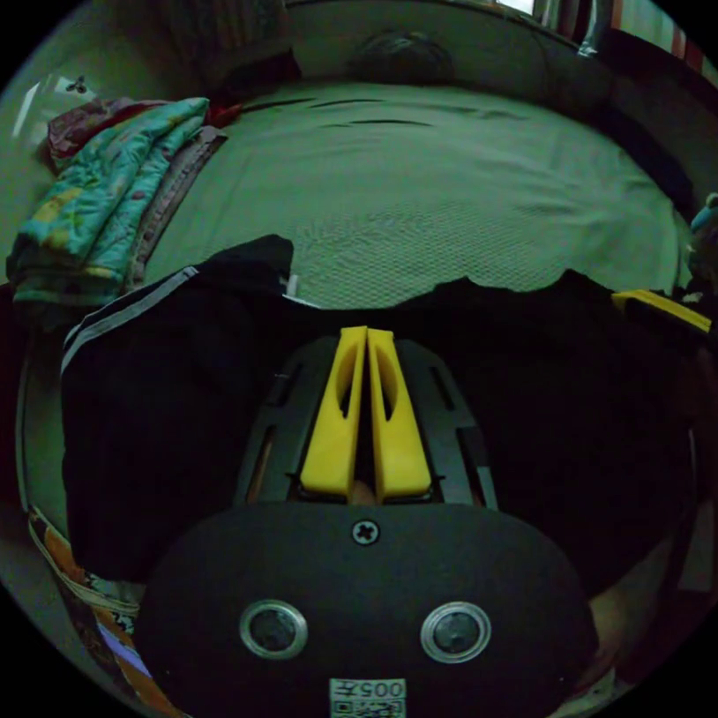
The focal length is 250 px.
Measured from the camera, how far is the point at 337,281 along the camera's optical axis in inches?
13.65

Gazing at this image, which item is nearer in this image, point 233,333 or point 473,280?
point 233,333

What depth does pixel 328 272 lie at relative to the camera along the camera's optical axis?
353mm

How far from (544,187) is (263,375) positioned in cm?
73.2

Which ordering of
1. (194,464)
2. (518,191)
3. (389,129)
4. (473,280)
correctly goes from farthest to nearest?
(389,129) > (518,191) > (473,280) > (194,464)

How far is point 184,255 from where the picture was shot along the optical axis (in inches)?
16.42

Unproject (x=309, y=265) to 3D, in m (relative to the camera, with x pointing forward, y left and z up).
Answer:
(0.363, 0.078, 0.143)

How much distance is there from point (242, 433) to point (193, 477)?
0.273 ft

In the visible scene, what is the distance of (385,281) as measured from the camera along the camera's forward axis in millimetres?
340

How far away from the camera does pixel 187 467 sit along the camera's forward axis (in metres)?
0.22

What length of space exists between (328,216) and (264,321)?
0.882ft

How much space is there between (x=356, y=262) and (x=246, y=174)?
0.46 m

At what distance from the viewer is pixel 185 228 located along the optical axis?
0.45 meters

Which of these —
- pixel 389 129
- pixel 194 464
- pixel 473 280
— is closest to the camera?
pixel 194 464

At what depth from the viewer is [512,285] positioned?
1.066 feet

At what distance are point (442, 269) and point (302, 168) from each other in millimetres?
430

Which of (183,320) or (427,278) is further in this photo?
(427,278)

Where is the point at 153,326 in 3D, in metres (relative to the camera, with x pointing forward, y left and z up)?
(0.225, 0.236, 0.033)

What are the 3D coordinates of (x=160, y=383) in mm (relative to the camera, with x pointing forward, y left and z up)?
(222, 218, -29)

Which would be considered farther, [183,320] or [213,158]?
[213,158]

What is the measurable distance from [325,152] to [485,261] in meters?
0.49

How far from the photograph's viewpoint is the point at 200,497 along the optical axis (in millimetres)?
215

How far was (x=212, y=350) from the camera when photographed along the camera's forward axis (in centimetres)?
23.1
